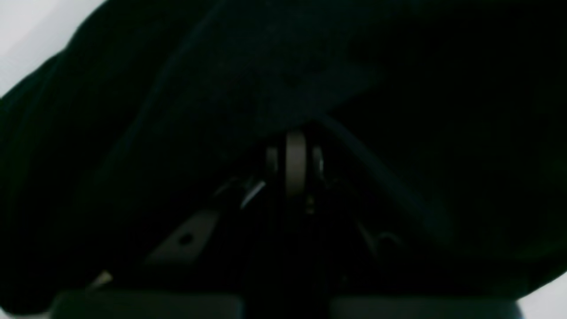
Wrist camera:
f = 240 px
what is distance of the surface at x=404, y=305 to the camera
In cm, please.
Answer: ~4.0 cm.
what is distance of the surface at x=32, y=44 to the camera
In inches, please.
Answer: ~4.7 in.
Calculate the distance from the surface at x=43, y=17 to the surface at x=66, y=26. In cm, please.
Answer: ~1.4 cm.
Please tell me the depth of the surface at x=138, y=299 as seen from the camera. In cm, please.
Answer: ~3.9 cm.
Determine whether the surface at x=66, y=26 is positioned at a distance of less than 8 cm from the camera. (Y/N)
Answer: N.
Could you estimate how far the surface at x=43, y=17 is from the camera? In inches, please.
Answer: ~4.6 in.
